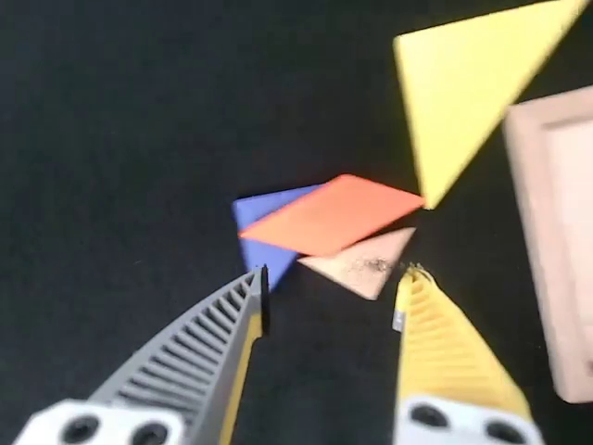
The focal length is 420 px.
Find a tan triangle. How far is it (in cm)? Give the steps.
Pixel: (361, 265)
Edges: (356, 243), (373, 299)
Apparent size = sqrt((373 - 356)**2 + (299 - 243)**2) = 59 px
Real size ~ 2.4 cm
Distance from the camera = focal length * real size / apparent size = 420 * 2.4 / 59 = 17.1 cm
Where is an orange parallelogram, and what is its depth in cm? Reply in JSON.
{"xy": [334, 213], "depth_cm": 16.6}
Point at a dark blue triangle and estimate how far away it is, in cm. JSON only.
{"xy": [249, 212], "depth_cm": 17.7}
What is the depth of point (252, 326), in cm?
11.3
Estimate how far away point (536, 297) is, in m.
0.172
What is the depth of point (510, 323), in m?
0.174
